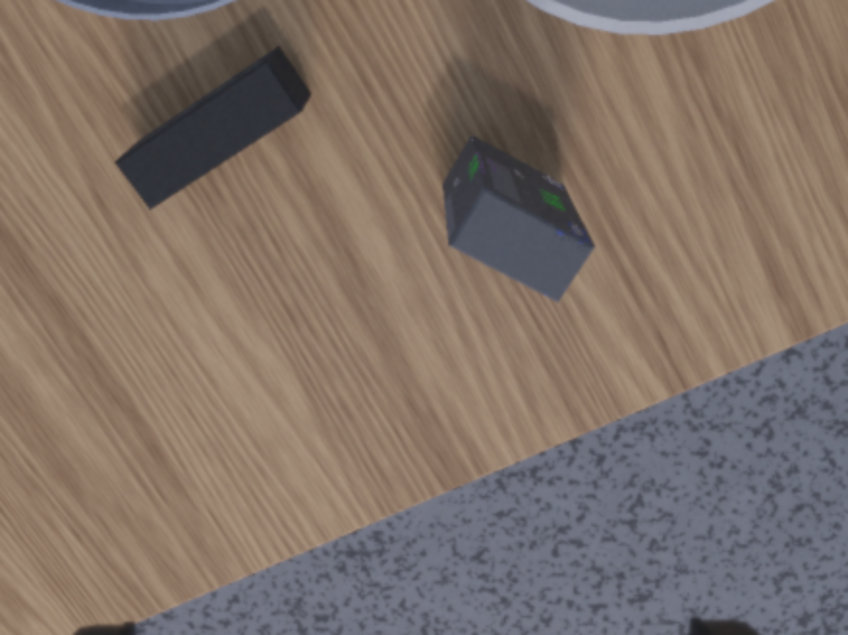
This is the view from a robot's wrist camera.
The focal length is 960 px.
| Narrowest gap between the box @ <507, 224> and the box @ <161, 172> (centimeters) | 4.8cm |
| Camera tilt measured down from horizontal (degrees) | 65 degrees |
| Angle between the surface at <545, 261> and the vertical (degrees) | 90 degrees |
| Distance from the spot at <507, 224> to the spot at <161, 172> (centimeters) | 9.9cm |
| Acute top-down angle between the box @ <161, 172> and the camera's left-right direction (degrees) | 32 degrees |
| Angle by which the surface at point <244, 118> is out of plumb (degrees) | 90 degrees |
